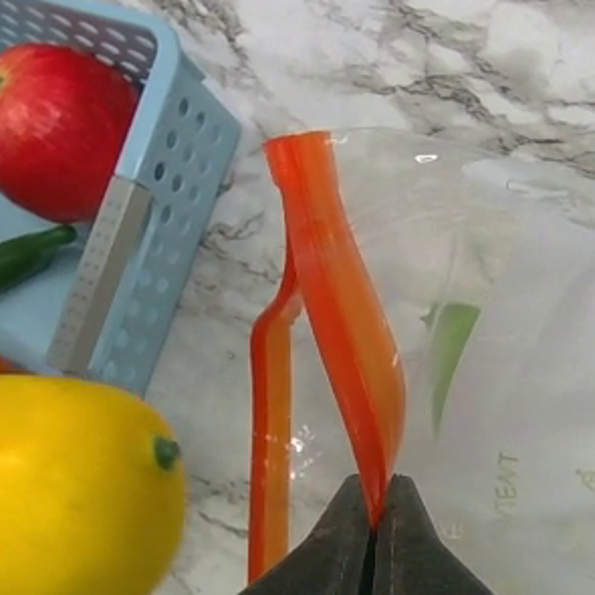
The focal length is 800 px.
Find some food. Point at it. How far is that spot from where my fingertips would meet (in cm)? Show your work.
Where the fingertips would meet: pixel (382, 494), depth ≈ 14.9 cm
Food: pixel (49, 111), depth ≈ 33.3 cm
Forward = object depth - fingertip depth = 33.3 - 14.9 = 18.4 cm
Right of the fingertips ≈ -14.9 cm
Down from the fingertips ≈ -13.7 cm
Straight-line distance = √(forward² + right² + down²) = √(18.4² + (-14.9)² + (-13.7)²) = 27.4 cm
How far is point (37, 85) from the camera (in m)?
0.332
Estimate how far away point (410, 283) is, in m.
0.342
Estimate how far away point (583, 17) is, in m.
0.355
